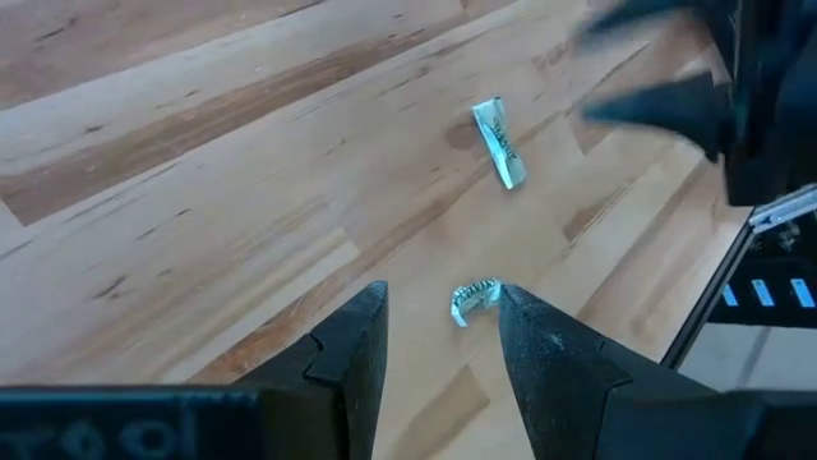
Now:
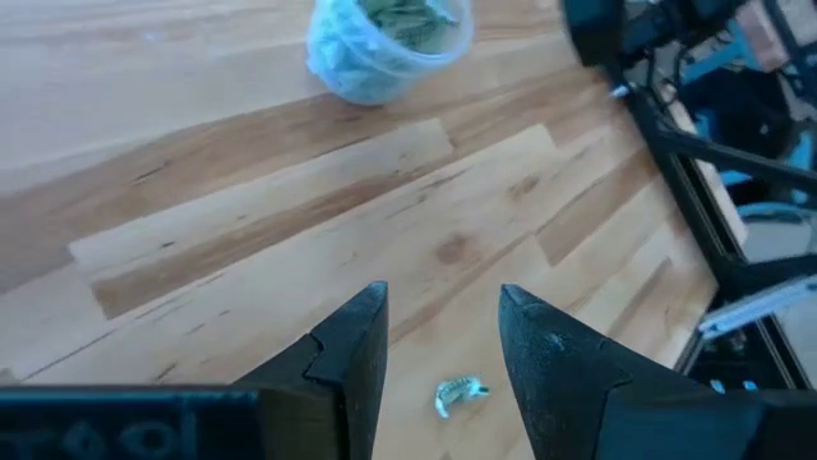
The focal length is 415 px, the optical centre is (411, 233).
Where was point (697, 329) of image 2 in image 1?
[747, 222]
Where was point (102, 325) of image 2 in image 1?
[18, 232]
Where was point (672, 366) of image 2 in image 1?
[716, 266]
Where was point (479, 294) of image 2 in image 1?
[499, 186]
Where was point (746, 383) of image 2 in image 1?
[793, 282]
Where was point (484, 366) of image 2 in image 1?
[507, 270]
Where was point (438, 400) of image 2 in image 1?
[454, 307]
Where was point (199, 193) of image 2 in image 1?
[128, 62]
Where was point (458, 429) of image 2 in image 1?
[479, 339]
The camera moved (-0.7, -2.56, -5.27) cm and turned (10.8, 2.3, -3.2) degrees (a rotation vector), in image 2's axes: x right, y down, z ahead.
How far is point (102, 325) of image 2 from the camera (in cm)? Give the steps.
Same point in image 1: (18, 232)
Lens distortion: small
Without the rotation = (18, 232) rotated by (-10.8, -2.3, 3.2) degrees = (-22, 289)
Parallax in x = -22 - 102 = -124 px
Pixels from centre = -22 - 411 = -433 px
Depth = (focal length · move right - pixels from centre · move ahead) / parallax = (415 · (-0.7) - (-433) · (-5.27)) / (-124) = (-290.5 - 2281.91) / (-124) = -2572.41 / (-124) = 20.7 cm
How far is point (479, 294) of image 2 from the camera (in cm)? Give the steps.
Same point in image 1: (499, 186)
Lens distortion: small
Without the rotation = (499, 186) rotated by (-10.8, -2.3, 3.2) degrees = (482, 269)
Parallax in y = 269 - 294 = -25 px
Pixels from centre = 269 - 233 = 36 px
Depth = (focal length · move down - pixels from centre · move ahead) / parallax = (415 · (-2.56) - 36 · (-5.27)) / (-25) = (-1062.4 - (-189.72)) / (-25) = -872.68 / (-25) = 34.9 cm
